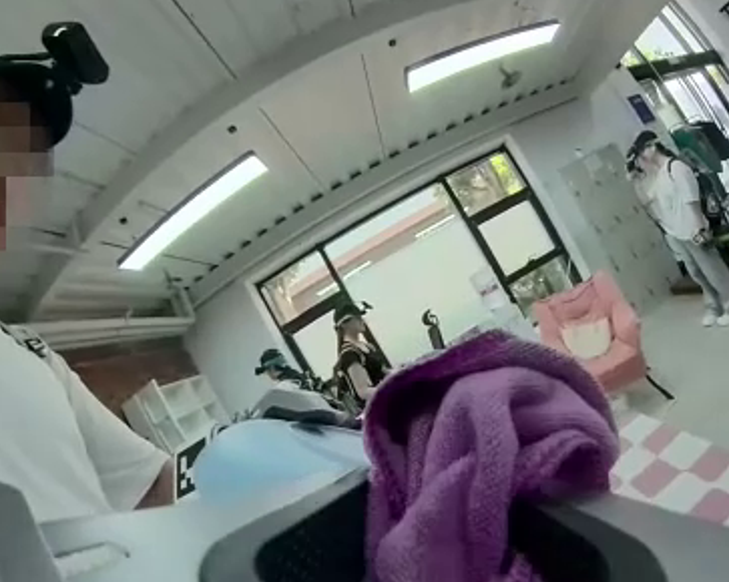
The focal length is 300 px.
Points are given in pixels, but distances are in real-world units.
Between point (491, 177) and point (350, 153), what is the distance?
1.711 m

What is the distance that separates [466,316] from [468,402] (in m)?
3.471

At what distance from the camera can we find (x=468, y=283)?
3374 mm

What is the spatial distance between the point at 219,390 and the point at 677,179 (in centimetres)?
486.9

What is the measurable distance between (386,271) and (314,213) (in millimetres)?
1051

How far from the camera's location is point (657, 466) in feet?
1.124

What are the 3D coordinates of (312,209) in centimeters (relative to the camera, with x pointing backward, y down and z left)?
(-348.2, -91.4, 60.0)

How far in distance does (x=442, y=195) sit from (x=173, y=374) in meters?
3.723

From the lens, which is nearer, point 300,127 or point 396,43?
point 396,43

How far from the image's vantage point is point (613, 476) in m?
0.404

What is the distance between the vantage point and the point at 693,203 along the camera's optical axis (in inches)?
50.13

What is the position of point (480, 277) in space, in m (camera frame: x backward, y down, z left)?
(-2.901, -0.148, -1.156)

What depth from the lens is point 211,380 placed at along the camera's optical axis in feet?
11.779

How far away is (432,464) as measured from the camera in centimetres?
8.3

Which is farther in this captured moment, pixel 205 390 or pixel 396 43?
pixel 205 390

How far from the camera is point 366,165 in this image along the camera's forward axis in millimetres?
3305

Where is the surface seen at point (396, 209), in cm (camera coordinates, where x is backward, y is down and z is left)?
(-361.1, -97.7, -36.2)

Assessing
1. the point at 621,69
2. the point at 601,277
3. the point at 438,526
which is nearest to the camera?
the point at 438,526

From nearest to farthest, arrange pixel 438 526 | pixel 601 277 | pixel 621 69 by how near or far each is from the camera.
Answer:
pixel 438 526 → pixel 601 277 → pixel 621 69

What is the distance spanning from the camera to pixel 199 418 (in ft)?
9.578

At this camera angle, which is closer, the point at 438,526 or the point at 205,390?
the point at 438,526

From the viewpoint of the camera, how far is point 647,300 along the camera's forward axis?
2.300 metres

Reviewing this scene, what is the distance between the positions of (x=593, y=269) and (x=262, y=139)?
3.400 m
